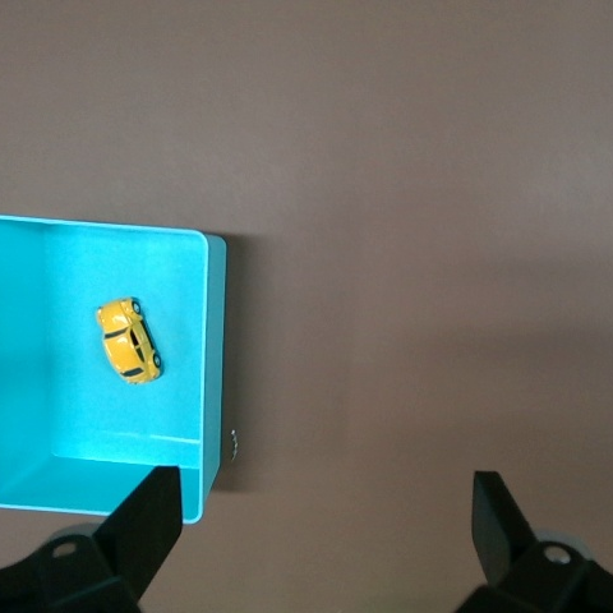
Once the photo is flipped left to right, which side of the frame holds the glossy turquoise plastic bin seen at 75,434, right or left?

Right

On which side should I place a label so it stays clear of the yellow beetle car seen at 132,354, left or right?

Right

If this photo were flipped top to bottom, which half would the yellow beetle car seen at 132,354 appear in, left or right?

Left

